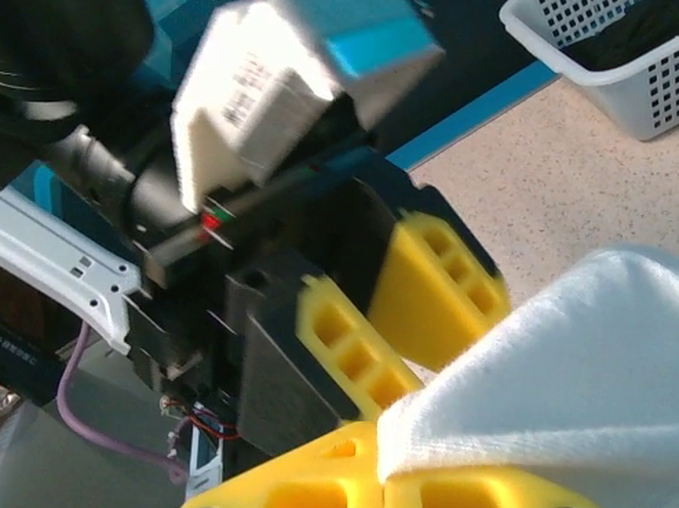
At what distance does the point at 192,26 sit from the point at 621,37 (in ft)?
1.52

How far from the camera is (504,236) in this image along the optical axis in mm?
504

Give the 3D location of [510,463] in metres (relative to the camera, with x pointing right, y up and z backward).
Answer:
(0.024, -0.030, -0.075)

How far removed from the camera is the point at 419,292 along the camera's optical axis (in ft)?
0.57

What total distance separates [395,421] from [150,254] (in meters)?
0.09

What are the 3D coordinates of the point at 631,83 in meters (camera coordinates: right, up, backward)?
(0.234, 0.137, -0.414)

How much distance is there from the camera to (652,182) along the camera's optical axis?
44.7 centimetres

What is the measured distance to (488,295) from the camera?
171 mm

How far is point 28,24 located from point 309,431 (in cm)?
13.1

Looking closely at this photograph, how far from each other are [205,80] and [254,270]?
0.160 ft

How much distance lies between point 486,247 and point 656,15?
25.0cm

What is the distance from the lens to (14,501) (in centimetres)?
66.1

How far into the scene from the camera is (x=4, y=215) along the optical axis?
42.1 centimetres

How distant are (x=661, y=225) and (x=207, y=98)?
0.40 meters

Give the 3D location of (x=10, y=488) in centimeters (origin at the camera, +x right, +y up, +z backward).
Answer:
(-40.4, -28.8, -68.8)

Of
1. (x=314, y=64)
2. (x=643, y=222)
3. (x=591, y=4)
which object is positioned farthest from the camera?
(x=591, y=4)

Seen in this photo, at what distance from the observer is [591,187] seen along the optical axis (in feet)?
1.58

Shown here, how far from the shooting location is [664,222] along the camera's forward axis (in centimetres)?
41.2

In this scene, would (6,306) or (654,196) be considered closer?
(654,196)

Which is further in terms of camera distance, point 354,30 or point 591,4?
point 591,4

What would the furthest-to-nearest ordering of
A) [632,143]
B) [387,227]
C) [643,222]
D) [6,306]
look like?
[6,306] → [632,143] → [643,222] → [387,227]

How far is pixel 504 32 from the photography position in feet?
2.23

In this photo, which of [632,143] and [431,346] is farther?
[632,143]
